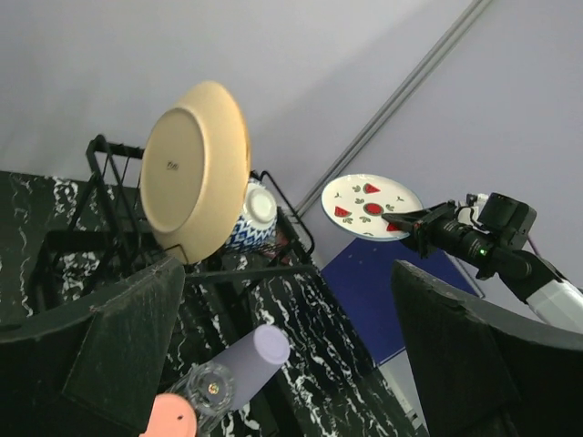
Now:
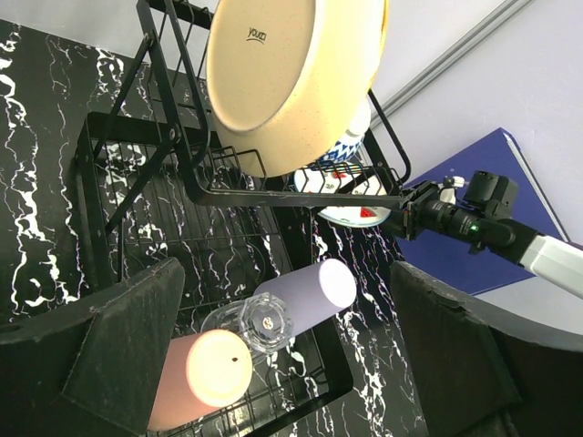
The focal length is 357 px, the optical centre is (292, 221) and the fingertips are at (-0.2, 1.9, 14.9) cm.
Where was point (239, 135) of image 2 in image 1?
[167, 235]
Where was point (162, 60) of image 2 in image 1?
[105, 190]
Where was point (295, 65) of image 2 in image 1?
[198, 184]
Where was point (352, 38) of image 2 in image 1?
[229, 165]
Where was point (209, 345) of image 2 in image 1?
[160, 405]
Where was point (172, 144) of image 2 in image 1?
[115, 248]
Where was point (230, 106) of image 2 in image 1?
[160, 214]
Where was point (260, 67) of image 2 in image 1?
[177, 187]
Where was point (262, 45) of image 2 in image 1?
[176, 172]
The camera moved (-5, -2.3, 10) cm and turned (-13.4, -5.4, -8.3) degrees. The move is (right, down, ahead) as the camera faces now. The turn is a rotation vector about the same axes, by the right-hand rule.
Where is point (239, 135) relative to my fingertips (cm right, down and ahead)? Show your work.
Same point in image 1: (167, 235)
Lens distortion: small
With the camera's turn undone = (167, 235) rotated by (13.4, 5.4, 8.3) degrees = (207, 136)
Disparity in x = 207 - 239 = -32 px
Pixels from centre = 207 - 292 = -85 px
Depth = (focal length * move right - pixels from centre * move ahead) / disparity = (357 * (-5) - (-85) * 10) / (-32) = (-1785 - (-850)) / (-32) = -935 / (-32) = 29.2 cm
Right of the camera = (x - centre x) * depth / focal length = (239 - 292) * 29.2 / 357 = -4.3 cm
Down from the camera = (y - centre y) * depth / focal length = (135 - 221) * 29.2 / 357 = -7.0 cm
From the fingertips = (right, down, depth) - fingertips = (-4.3, -7.0, 29.2) - (-0.2, 1.9, 14.9) = (-4.1, -8.9, 14.3) cm
Between the fingers? no
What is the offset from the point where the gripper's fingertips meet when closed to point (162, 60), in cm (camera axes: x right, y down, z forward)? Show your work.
Same point in image 1: (105, 190)
Lens distortion: small
With the camera's turn undone = (105, 190) rotated by (13.4, 5.4, 8.3) degrees = (149, 81)
Disparity in y = 81 - 60 = 21 px
Pixels from centre = 81 - 221 = -140 px
Depth = (focal length * move down - pixels from centre * move ahead) / disparity = (357 * (-2.3) - (-140) * 10) / 21 = (-821.1 - (-1400)) / 21 = 578.9 / 21 = 27.6 cm
Right of the camera ≈ -10.2 cm
Down from the camera ≈ -12.7 cm
From the fingertips = (right, down, depth) - fingertips = (-10.2, -12.7, 27.6) - (-0.2, 1.9, 14.9) = (-10.0, -14.6, 12.7) cm
Between the fingers? no
